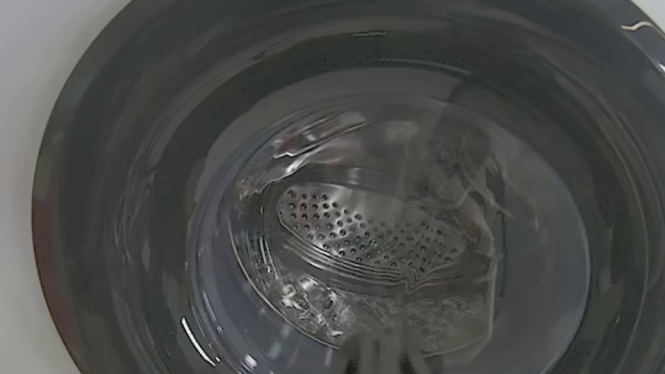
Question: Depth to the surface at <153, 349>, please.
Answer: 50.1 cm

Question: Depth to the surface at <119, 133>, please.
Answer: 44.0 cm

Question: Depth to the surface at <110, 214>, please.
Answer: 46.0 cm

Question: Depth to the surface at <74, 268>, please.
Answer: 46.8 cm

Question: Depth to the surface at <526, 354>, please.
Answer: 48.5 cm

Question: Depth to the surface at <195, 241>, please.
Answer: 48.8 cm

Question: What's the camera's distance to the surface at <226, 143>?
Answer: 46.1 cm

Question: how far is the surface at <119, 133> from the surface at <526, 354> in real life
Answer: 35.6 cm

